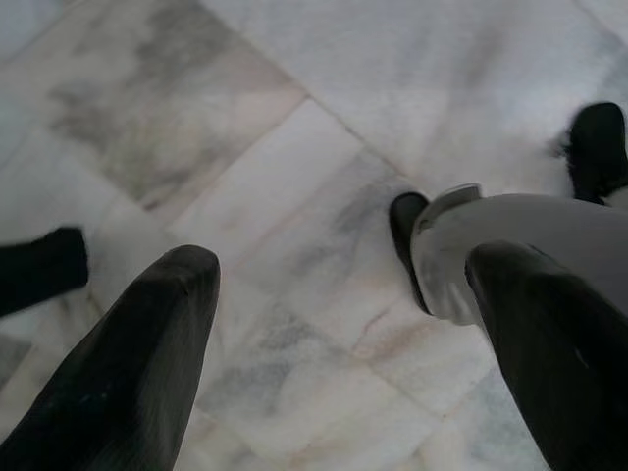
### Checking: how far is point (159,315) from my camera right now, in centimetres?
about 6.5 centimetres

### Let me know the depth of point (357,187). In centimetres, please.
about 60.0 centimetres

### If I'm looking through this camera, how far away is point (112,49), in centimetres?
about 59.0 centimetres

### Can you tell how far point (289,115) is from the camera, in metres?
about 0.587 metres

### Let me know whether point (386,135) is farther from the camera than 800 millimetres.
no

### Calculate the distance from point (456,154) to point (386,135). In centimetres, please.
about 10.6 centimetres

